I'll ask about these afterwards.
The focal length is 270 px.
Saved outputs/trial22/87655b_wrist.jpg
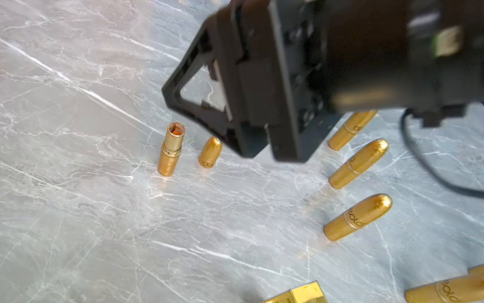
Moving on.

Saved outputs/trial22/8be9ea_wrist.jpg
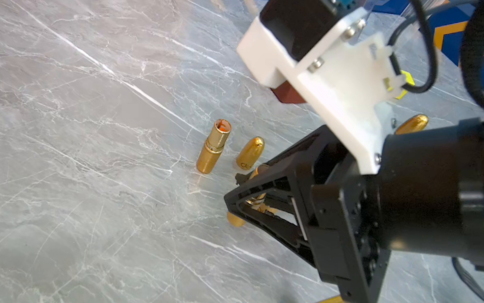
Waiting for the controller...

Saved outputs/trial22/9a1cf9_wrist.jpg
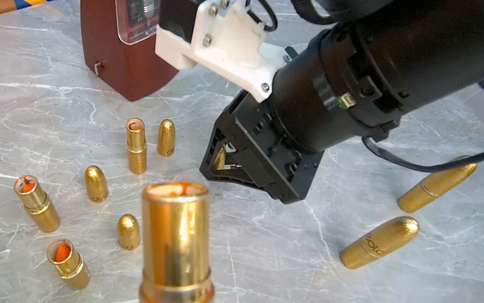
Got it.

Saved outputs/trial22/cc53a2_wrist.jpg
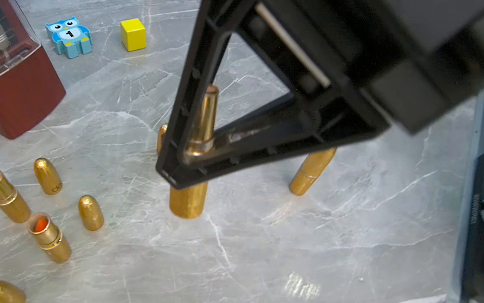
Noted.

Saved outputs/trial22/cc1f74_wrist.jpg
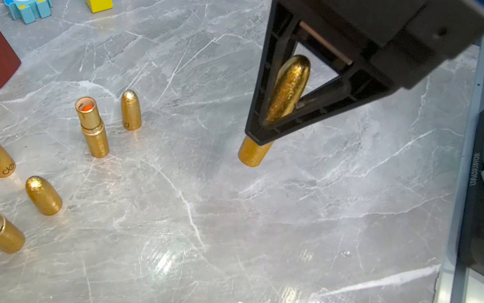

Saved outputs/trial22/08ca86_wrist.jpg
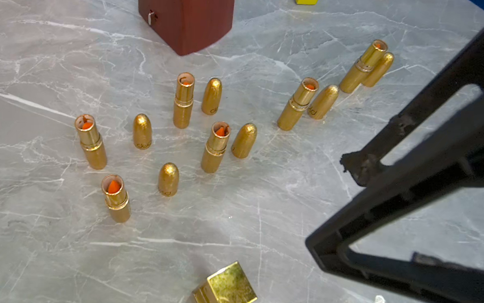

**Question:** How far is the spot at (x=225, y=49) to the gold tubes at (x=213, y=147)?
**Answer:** ~17.8 cm

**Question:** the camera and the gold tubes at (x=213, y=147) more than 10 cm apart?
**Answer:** Yes

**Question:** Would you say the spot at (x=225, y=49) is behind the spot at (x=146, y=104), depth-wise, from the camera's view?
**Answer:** Yes

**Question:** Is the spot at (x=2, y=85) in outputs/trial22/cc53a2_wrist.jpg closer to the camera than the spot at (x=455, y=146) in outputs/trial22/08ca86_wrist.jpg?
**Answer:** No

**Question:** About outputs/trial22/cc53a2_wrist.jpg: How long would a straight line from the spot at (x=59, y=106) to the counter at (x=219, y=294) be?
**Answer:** ~27.8 cm

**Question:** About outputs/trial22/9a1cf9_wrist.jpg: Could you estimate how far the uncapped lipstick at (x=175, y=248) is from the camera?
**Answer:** ~5.8 cm

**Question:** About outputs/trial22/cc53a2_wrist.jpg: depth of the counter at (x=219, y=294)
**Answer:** ~22.9 cm

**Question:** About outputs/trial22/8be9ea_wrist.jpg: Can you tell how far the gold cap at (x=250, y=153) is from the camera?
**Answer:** ~29.6 cm

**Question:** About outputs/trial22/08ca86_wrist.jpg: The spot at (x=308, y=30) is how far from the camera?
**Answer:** ~42.7 cm

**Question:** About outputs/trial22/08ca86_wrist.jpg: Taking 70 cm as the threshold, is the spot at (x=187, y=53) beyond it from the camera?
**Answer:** No

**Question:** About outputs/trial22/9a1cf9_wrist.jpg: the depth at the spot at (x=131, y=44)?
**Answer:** ~28.5 cm

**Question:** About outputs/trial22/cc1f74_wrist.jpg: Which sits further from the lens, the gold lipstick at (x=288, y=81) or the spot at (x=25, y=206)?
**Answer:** The spot at (x=25, y=206)

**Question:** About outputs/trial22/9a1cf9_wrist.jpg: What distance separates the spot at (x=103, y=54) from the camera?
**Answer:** ~30.9 cm

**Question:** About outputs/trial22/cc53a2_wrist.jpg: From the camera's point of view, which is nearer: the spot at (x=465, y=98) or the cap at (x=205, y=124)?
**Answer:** The spot at (x=465, y=98)

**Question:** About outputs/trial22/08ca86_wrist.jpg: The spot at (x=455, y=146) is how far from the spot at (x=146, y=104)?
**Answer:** ~27.1 cm

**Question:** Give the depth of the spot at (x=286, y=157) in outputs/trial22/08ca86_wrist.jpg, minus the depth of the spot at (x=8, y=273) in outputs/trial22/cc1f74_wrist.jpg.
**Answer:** 14.3 cm

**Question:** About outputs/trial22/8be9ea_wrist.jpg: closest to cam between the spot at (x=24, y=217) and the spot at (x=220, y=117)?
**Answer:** The spot at (x=24, y=217)

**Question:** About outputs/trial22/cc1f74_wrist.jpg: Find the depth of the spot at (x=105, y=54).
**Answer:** ~31.3 cm

